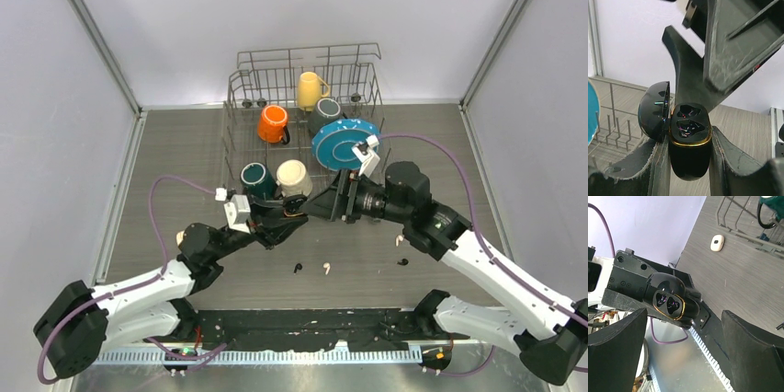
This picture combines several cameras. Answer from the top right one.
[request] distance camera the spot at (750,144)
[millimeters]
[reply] That's 569 millimeters.
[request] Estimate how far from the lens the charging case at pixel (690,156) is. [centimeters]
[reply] Depth: 11.7 centimeters.
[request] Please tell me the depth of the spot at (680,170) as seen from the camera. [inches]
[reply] It's 4.9 inches away.
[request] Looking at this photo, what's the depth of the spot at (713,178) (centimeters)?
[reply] It's about 9.4 centimeters away.
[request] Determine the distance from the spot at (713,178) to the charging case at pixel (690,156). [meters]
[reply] Close to 0.026 meters.
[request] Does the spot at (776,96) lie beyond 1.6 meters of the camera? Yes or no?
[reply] no
